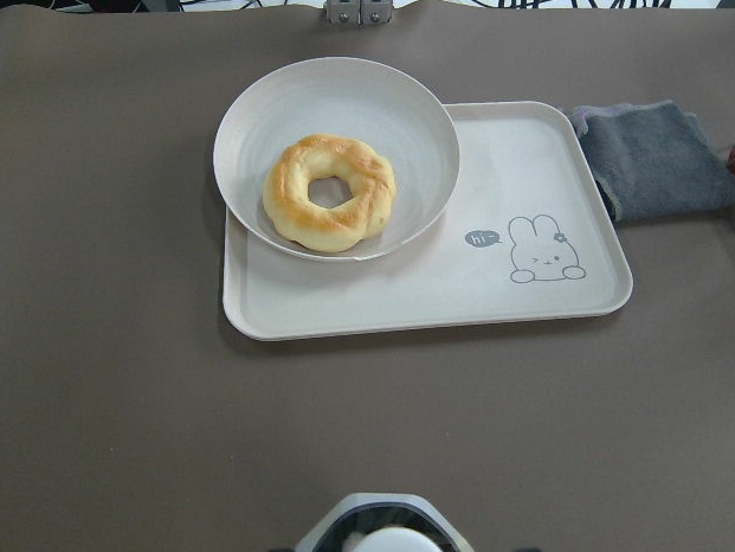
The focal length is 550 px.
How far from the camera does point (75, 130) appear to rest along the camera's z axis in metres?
0.489

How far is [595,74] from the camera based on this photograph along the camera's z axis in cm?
55.5

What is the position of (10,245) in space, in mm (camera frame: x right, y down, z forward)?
(-277, -23, 424)

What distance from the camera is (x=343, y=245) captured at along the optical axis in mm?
412

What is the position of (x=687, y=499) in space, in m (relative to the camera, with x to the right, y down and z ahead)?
(0.202, 0.141, 0.347)

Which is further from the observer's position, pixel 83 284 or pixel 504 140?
pixel 504 140

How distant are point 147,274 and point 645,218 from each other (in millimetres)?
405

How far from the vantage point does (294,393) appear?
1.223ft

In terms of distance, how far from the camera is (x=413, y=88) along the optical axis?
0.479m

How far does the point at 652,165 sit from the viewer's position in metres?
0.481

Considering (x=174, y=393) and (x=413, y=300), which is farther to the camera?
(x=413, y=300)

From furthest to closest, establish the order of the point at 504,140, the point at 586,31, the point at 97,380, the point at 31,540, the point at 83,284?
the point at 586,31
the point at 504,140
the point at 83,284
the point at 97,380
the point at 31,540

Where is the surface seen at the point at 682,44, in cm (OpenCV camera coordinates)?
(33.5, -24.6, 58.5)

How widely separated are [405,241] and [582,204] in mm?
163

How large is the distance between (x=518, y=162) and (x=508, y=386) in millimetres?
209

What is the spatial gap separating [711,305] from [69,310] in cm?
48.1

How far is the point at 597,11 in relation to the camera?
0.609m

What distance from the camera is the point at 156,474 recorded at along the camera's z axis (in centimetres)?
34.3

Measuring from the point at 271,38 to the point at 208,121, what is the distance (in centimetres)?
12.9

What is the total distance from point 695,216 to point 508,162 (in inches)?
6.38

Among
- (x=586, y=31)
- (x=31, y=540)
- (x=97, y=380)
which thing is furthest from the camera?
(x=586, y=31)

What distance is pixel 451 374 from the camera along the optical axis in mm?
384

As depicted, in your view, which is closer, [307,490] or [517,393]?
[307,490]
